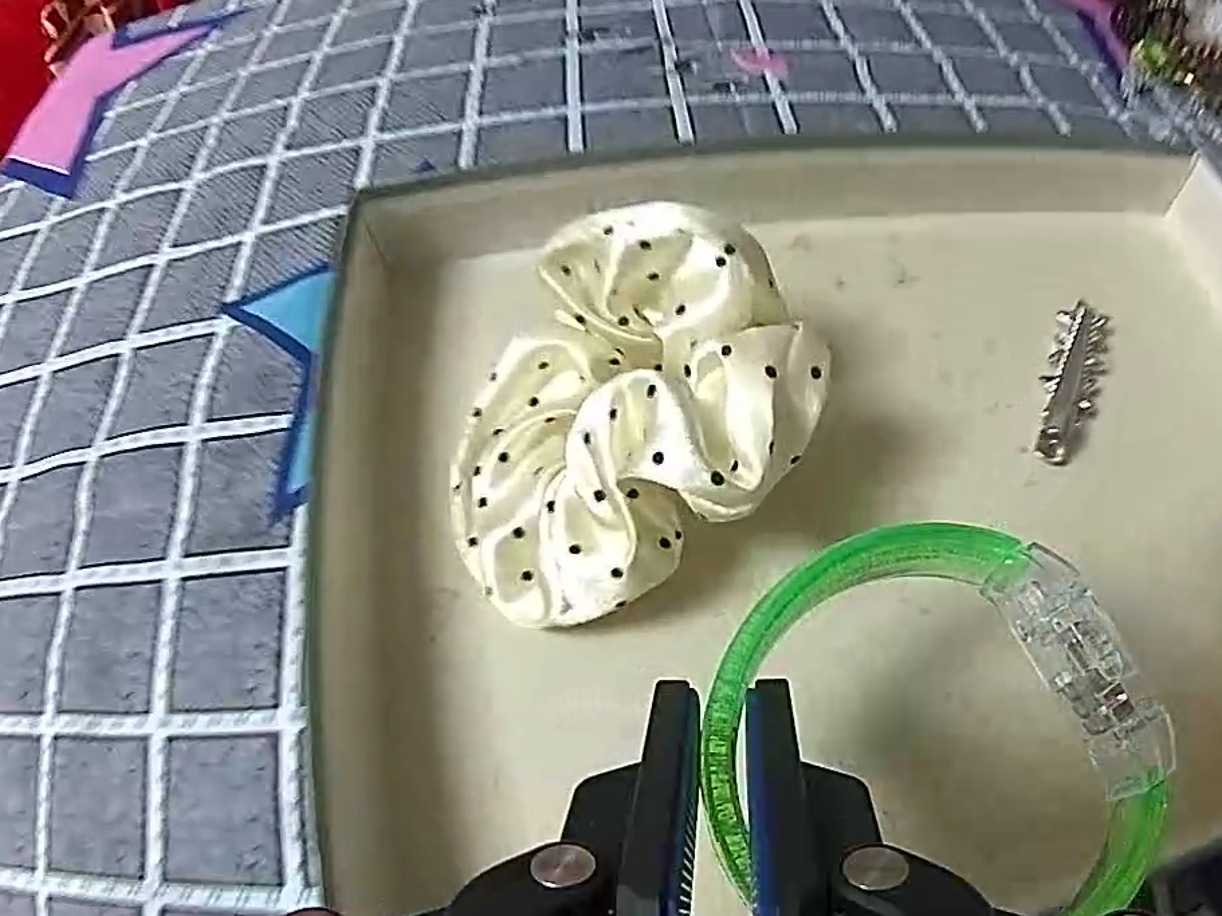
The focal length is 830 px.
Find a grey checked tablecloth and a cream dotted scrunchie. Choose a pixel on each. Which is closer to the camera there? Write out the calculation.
Grey checked tablecloth: at (86, 542), depth ≈ 18.7 cm
Cream dotted scrunchie: at (629, 435), depth ≈ 15.7 cm
Comparison: 15.7 < 18.7
Answer: cream dotted scrunchie
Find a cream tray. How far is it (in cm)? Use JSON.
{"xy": [958, 260], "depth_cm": 25.0}
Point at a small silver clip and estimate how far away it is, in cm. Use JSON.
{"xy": [1072, 374], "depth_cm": 22.1}
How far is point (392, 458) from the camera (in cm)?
19.7
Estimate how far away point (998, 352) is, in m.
0.232
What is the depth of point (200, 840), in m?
0.153
